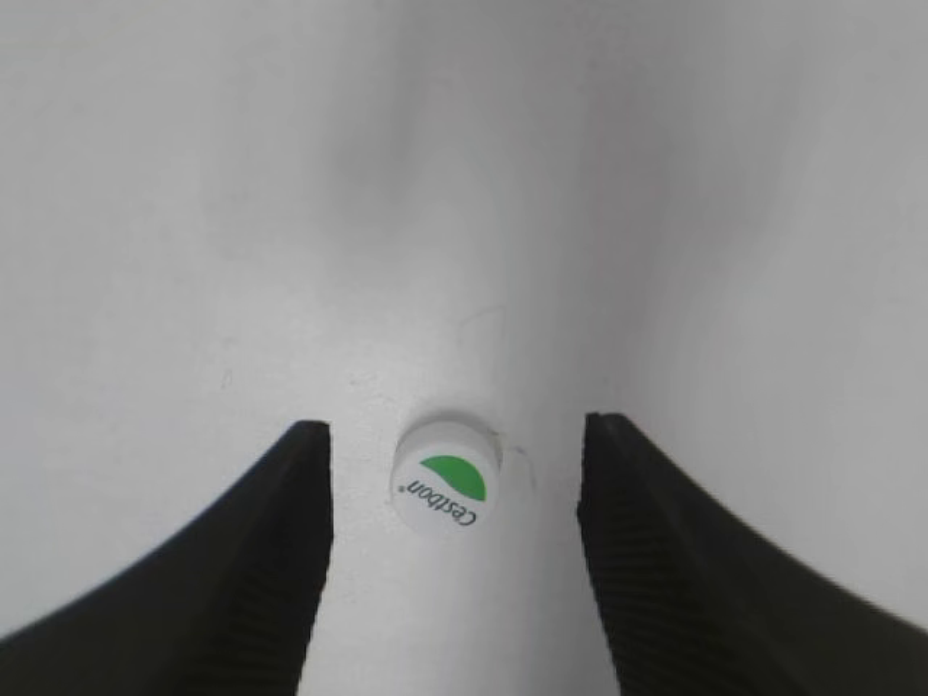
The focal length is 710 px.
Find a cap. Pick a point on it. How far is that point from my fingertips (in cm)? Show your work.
Where the fingertips would meet: at (460, 470), depth ≈ 12.1 cm
Cap: at (445, 477), depth ≈ 20.0 cm
Forward = object depth - fingertip depth = 20.0 - 12.1 = 7.9 cm
Right of the fingertips ≈ -0.5 cm
Down from the fingertips ≈ 1.9 cm
Total distance = √(forward² + right² + down²) = √(7.9² + (-0.5)² + 1.9²) = 8.1 cm
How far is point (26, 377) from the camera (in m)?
0.21
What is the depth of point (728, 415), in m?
0.21
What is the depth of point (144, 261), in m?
0.20
